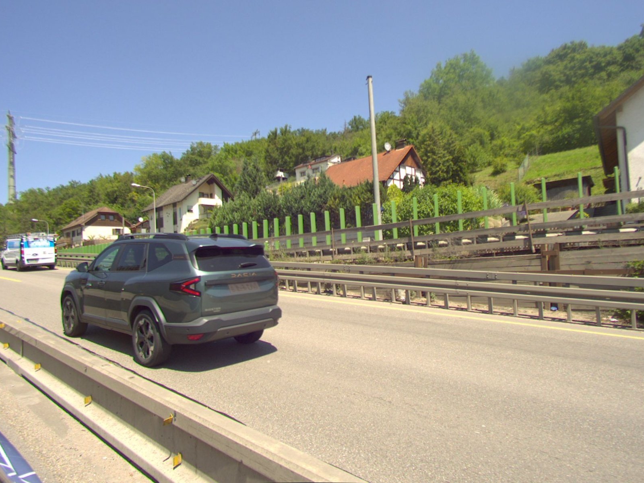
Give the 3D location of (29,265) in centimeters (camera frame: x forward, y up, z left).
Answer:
(2161, -130, 1601)

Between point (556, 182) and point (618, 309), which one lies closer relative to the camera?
point (618, 309)

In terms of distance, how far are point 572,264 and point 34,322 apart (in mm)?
11341

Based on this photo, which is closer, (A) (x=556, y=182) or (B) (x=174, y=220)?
(A) (x=556, y=182)

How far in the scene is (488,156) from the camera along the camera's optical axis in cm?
5369

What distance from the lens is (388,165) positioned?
3742 centimetres

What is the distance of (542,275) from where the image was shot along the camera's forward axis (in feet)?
27.2

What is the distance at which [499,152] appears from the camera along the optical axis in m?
52.1

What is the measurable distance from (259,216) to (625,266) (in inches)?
861

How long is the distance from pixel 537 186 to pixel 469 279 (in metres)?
27.8

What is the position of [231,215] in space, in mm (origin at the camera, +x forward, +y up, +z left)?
(29404, 1874, 6676)

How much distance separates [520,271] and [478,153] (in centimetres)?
4640

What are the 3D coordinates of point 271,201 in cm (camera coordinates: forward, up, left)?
(2710, 263, 343)

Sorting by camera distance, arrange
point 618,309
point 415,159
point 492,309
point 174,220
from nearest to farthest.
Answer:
1. point 618,309
2. point 492,309
3. point 415,159
4. point 174,220

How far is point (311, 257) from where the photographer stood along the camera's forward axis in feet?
13.1

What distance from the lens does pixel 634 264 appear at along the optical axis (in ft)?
26.1

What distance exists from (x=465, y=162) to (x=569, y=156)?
20.7 m

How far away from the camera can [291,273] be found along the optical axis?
3692mm

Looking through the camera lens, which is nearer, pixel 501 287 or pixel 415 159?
pixel 501 287

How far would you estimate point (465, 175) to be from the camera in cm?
3051

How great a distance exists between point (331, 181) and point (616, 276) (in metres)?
18.0

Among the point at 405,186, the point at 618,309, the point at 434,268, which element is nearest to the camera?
the point at 618,309

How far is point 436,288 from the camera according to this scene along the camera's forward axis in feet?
31.4
